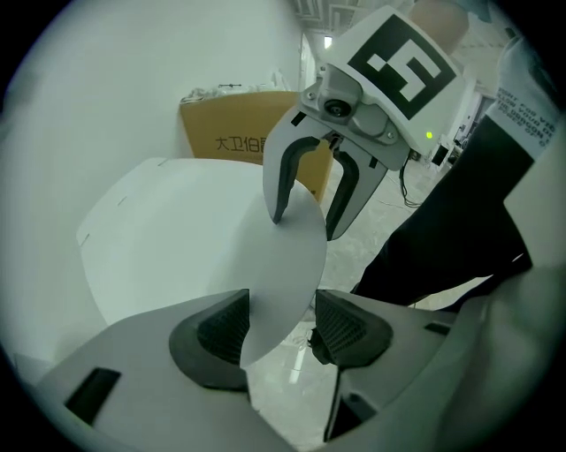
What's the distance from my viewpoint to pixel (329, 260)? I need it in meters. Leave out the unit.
0.684
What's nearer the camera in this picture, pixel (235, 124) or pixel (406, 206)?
pixel (235, 124)
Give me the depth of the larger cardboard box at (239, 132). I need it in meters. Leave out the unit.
0.531
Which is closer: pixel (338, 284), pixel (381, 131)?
pixel (381, 131)
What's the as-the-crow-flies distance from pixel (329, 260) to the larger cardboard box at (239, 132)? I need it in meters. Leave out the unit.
0.783
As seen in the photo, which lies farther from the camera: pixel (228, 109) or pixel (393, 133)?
pixel (228, 109)
